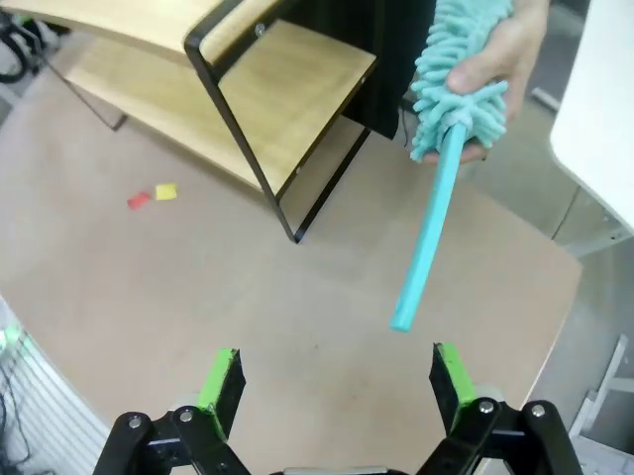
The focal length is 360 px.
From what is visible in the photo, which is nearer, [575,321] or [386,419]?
[386,419]

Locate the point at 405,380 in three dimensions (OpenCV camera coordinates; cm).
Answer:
(12.9, 17.3, 43.8)

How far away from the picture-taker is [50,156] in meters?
0.628

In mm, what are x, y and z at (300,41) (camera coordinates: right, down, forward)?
(-7, -245, 382)

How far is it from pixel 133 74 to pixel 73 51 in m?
0.524

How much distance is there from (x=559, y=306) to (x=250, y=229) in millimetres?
461

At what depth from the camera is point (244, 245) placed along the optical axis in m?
0.512

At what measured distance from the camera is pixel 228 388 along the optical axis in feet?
0.394

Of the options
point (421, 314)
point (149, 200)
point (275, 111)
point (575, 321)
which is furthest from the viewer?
point (575, 321)

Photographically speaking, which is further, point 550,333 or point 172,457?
point 550,333

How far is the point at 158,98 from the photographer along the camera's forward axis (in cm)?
40.1

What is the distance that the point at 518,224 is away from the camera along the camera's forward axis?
456 mm

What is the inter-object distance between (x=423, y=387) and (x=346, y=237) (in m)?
0.228

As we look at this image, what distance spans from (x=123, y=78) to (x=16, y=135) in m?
0.550

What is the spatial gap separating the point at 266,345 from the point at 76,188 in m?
0.473

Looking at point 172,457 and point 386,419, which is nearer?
point 172,457

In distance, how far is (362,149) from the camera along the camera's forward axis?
1.692 feet

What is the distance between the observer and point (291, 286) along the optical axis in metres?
0.489

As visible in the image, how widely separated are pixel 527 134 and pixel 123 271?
1.558 metres

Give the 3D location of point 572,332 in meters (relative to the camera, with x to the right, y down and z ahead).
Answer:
(1.050, 0.335, 1.130)

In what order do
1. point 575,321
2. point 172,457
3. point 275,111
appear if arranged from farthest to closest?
point 575,321 → point 275,111 → point 172,457

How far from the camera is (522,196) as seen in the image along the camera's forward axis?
1.260 meters

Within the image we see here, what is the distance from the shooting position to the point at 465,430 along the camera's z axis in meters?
0.083
